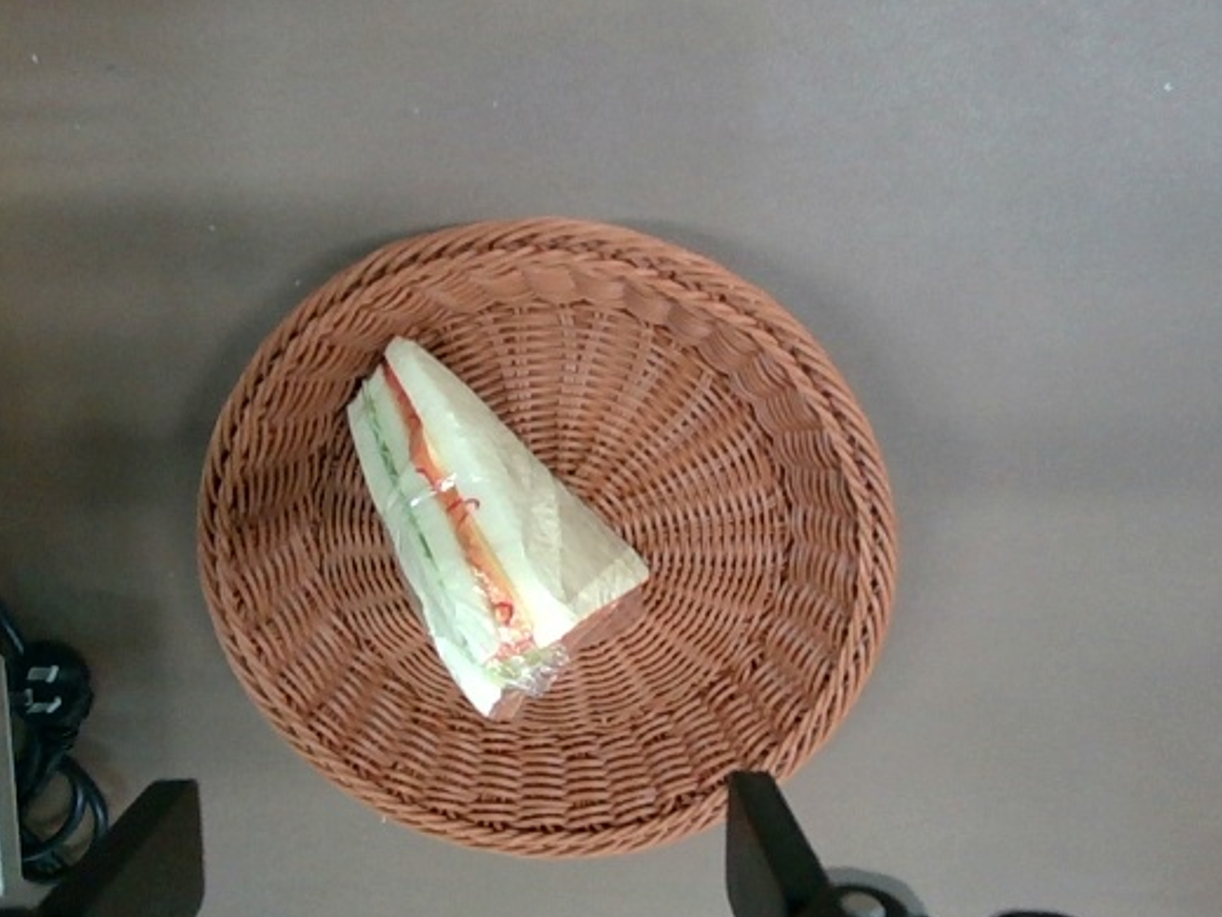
**Question:** When sorting by increasing size, is it an error if the sandwich located at (482, 527) comes later than the reddish-brown wicker basket located at (774, 581)?
**Answer:** yes

**Question:** Would the gripper need to open less wide for the sandwich located at (482, 527) than for the reddish-brown wicker basket located at (774, 581)?
**Answer:** yes

